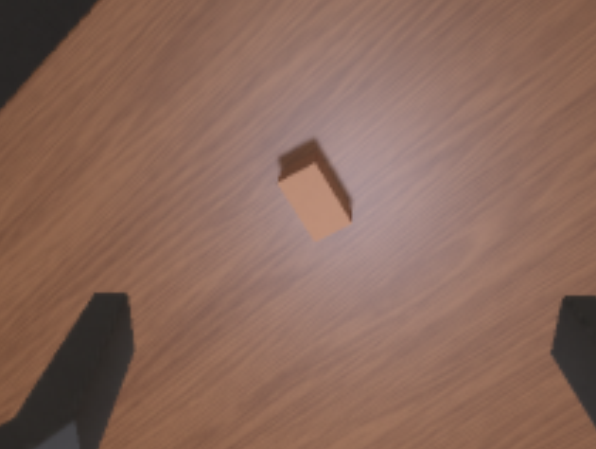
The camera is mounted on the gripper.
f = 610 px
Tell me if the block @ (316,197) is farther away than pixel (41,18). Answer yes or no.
no
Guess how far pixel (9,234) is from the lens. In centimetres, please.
43.0 cm
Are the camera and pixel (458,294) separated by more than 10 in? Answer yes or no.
yes
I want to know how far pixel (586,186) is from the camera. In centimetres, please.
38.5 cm
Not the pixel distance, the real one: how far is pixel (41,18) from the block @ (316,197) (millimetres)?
1034 mm
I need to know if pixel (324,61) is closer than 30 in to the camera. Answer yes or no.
yes
